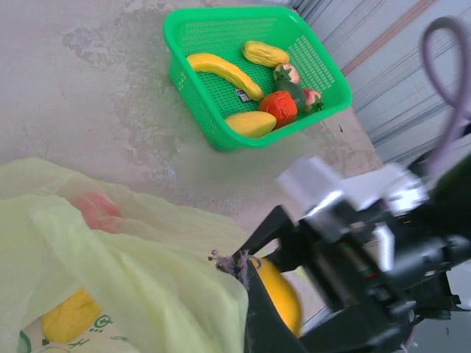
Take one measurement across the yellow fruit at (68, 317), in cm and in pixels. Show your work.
Real size ≈ 3.6 cm
Edges: (59, 304), (81, 334)
Apparent size = √((81 - 59)² + (334 - 304)²) = 37 px
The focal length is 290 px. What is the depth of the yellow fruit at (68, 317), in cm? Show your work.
Distance = focal length · real size / apparent size = 290 · 3.6 / 37 = 28.2 cm
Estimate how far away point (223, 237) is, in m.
0.429
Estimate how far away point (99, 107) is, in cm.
43.6
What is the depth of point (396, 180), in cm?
14.0
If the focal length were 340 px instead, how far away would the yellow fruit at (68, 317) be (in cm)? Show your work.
Distance = focal length · real size / apparent size = 340 · 3.6 / 37 = 33.1 cm
